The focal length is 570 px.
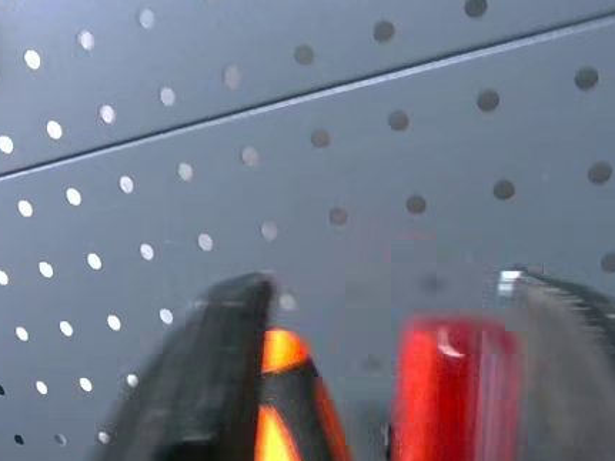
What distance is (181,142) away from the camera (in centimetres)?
19.5

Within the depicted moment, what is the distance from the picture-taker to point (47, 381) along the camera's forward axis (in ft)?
0.810

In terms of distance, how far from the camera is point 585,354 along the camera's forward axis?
7.4 centimetres

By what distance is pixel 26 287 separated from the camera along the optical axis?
0.776 feet

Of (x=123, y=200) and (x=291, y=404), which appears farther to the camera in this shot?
(x=123, y=200)

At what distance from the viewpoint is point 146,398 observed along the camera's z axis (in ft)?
0.229

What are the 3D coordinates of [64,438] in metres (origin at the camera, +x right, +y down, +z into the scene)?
(-0.109, 0.094, 0.257)

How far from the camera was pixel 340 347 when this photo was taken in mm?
194

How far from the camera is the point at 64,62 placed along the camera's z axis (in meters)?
0.203

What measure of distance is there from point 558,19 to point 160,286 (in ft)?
0.520

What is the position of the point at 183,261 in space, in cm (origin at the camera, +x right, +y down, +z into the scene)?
(-4.5, 1.1, 20.6)

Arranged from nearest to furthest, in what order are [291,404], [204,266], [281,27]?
[291,404], [281,27], [204,266]

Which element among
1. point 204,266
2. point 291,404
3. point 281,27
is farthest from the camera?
point 204,266

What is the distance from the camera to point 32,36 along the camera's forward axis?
0.674ft

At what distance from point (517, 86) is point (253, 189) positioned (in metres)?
0.089

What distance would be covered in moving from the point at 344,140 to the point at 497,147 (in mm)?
46

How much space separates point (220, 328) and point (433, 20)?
0.117 metres

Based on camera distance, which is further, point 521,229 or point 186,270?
point 186,270

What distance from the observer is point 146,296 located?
21.6cm

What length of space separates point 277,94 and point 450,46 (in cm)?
5.5

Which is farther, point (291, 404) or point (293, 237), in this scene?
point (293, 237)

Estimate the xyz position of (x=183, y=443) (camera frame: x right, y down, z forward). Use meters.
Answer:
(-0.014, 0.024, 0.064)

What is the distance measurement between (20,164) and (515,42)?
182 mm
